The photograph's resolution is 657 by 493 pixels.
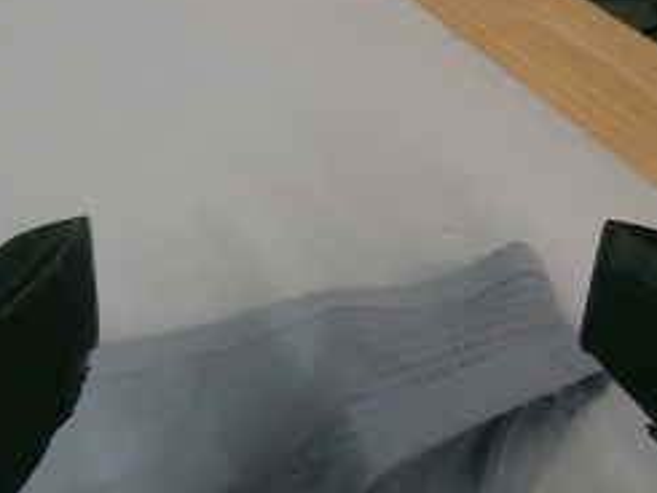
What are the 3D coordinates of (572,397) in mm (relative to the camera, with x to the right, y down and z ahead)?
(73, 46, 185)

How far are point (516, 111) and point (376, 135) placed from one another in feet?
0.202

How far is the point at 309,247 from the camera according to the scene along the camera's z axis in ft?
0.701

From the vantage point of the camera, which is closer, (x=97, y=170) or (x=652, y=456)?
(x=652, y=456)

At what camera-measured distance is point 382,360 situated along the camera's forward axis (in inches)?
6.22

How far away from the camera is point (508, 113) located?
0.827 ft

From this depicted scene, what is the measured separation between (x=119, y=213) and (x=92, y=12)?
13.3cm

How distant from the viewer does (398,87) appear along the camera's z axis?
0.852 feet

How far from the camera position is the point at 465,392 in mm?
153

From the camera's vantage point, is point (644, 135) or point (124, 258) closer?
point (124, 258)

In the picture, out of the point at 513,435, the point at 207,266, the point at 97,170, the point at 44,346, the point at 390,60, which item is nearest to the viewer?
the point at 44,346

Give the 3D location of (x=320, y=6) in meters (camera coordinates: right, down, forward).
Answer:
(-0.004, -0.121, 0.289)

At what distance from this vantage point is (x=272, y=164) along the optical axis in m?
0.234

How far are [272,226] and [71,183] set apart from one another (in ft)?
0.278

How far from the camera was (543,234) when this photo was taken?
22.0 centimetres

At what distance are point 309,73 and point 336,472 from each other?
0.589 feet

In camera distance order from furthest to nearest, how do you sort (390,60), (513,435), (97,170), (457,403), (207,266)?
(390,60) → (97,170) → (207,266) → (513,435) → (457,403)

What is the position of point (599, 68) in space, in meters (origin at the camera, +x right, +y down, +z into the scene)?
(0.134, -0.089, 0.297)

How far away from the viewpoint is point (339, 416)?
0.489 ft

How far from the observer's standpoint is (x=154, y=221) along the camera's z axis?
8.57 inches

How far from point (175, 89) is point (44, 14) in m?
0.095

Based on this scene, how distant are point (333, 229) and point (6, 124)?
15.2 centimetres

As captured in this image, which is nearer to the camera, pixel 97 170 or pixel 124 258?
pixel 124 258
